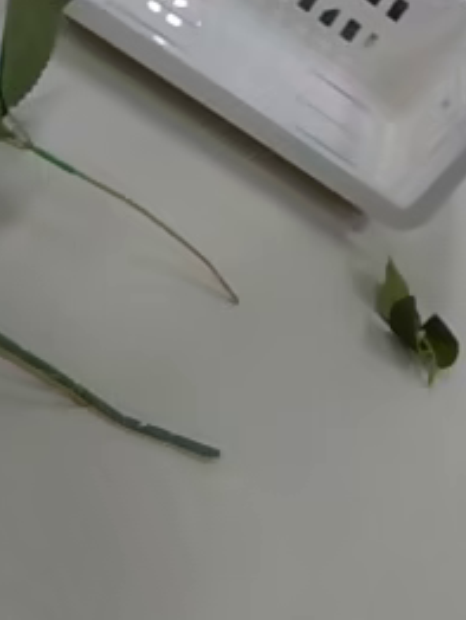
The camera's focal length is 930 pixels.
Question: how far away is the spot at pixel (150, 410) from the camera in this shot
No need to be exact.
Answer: 0.54m.

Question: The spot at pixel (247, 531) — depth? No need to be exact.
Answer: 0.52m.

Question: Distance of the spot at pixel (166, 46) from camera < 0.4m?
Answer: No.

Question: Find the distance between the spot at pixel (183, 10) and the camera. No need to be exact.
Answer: 0.87m.

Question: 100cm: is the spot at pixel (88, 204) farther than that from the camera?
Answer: No.

